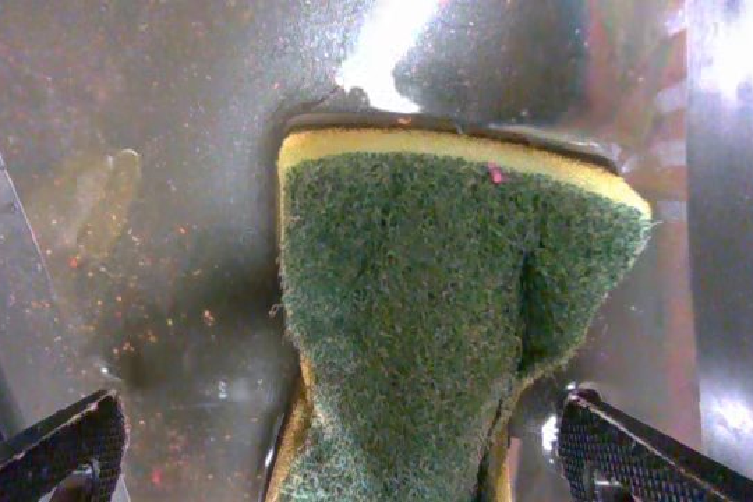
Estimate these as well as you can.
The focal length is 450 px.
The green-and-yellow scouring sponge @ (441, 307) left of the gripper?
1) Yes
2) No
2)

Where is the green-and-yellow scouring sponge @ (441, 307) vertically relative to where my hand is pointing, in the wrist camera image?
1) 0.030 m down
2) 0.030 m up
2)

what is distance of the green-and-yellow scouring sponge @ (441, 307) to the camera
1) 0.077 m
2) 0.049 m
1)

